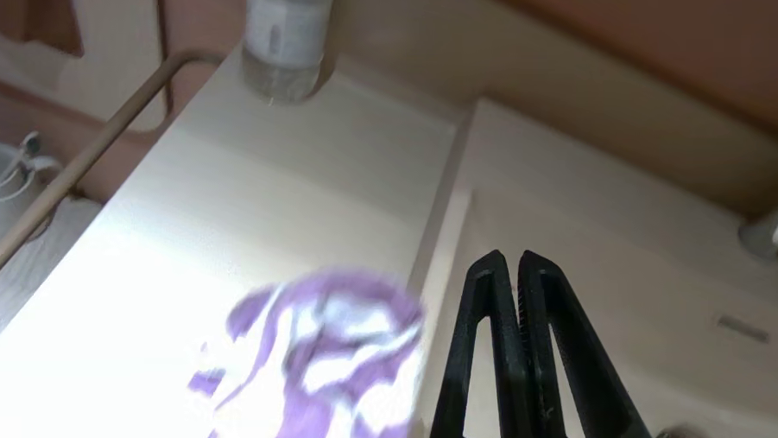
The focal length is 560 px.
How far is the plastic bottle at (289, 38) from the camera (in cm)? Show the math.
True size ≈ 6.3 cm
Edges: (244, 35), (323, 41)
Size in the image = √((323 − 244)² + (41 − 35)²) = 79 px
Distance = focal length × true size ÷ size in the image = 560 × 6.3 ÷ 79 = 44.7 cm
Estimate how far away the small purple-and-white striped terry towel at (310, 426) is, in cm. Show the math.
True size ≈ 9.4 cm
Edges: (213, 421), (407, 432)
Size in the image = √((407 − 213)² + (432 − 421)²) = 194 px
Distance = focal length × true size ÷ size in the image = 560 × 9.4 ÷ 194 = 27.1 cm
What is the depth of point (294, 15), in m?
0.437
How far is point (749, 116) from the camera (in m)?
0.494
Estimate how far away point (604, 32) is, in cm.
46.4
